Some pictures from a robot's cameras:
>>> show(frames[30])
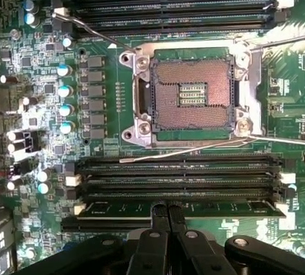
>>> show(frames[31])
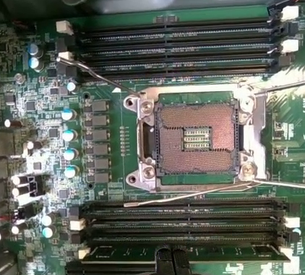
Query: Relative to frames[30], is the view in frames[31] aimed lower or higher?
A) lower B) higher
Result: B
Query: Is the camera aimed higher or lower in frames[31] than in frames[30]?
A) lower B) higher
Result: B
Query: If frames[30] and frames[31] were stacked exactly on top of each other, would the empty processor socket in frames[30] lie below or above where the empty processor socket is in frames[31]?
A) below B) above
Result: B
